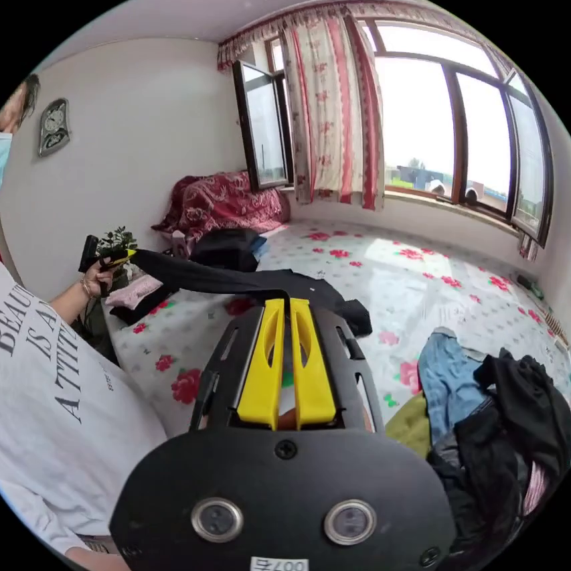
Estimate the distance from the camera to pixel column 389, row 303.
Answer: 0.79 m
Estimate the distance from the camera to pixel column 387, row 369.
Answer: 0.51 m
Estimate the distance from the camera to pixel column 176, row 244.
Answer: 1.44 m
